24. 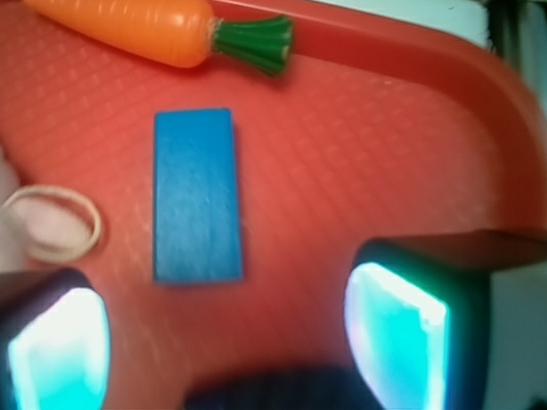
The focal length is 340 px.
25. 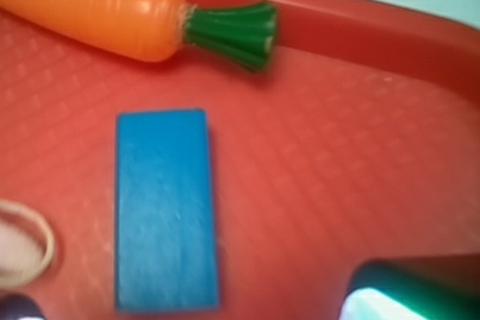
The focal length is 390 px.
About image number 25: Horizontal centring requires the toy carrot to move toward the right.
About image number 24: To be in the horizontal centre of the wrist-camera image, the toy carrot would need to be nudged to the right.
